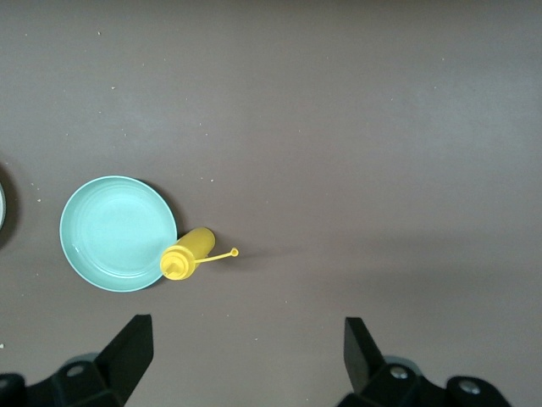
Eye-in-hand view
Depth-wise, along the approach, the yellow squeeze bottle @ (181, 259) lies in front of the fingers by 25.2 centimetres.
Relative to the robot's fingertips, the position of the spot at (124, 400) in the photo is lower.
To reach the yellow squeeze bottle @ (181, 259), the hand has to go left.
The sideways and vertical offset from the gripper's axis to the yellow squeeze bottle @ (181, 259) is 10.4 centimetres left and 3.8 centimetres down.
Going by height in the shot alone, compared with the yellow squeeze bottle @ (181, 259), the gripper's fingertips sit lower.
